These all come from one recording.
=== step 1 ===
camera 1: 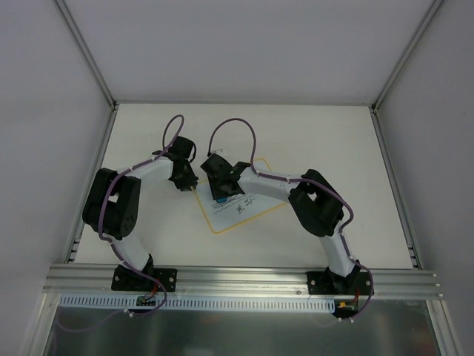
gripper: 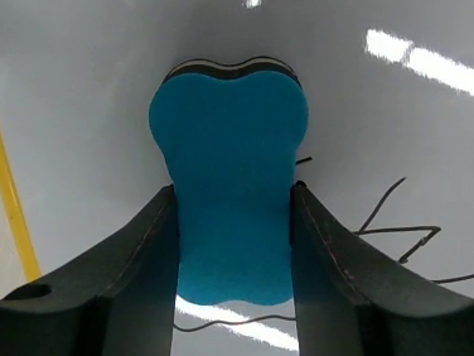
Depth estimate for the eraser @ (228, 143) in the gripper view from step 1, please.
12.6 cm.
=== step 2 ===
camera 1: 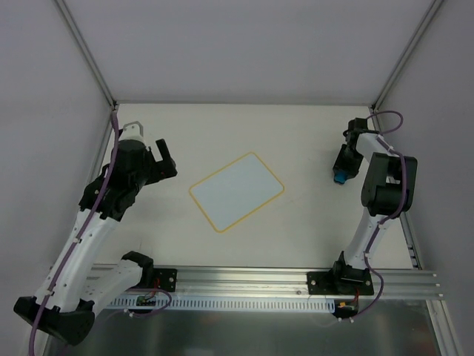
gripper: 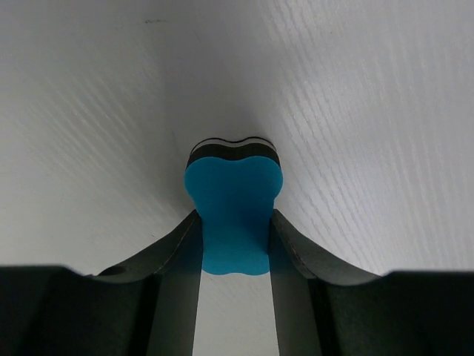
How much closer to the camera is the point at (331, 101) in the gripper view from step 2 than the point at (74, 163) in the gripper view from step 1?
3.3 cm.
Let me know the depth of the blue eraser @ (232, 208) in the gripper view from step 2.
12.4 cm.
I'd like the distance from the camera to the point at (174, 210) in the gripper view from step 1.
13.1 cm.
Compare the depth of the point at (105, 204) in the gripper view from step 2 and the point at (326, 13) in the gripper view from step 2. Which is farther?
The point at (105, 204) in the gripper view from step 2.
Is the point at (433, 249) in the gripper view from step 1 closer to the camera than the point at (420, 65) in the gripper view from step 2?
No.
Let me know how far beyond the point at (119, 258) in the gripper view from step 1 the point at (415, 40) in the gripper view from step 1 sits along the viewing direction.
3.9 cm.
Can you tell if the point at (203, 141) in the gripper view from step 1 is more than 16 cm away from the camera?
No.
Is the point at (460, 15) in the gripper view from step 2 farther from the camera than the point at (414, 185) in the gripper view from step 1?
No.
